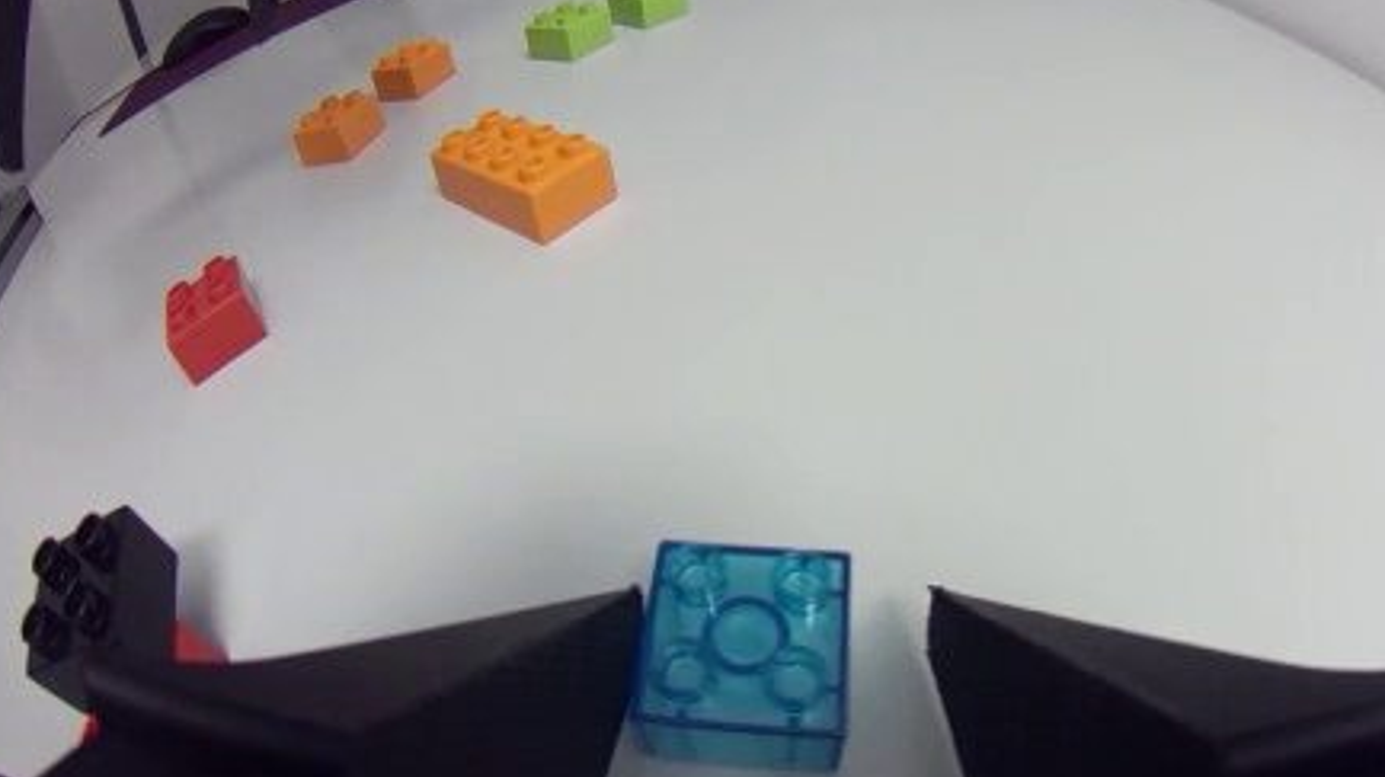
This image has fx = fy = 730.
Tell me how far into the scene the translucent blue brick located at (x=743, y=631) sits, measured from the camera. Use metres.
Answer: I'd say 0.107 m.
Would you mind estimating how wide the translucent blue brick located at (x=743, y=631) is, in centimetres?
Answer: Best guess: 3.1 cm.
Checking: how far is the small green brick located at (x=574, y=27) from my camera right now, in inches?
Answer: Its depth is about 11.9 in.
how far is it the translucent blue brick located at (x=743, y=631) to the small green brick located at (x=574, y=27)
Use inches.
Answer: Just about 12.2 in.
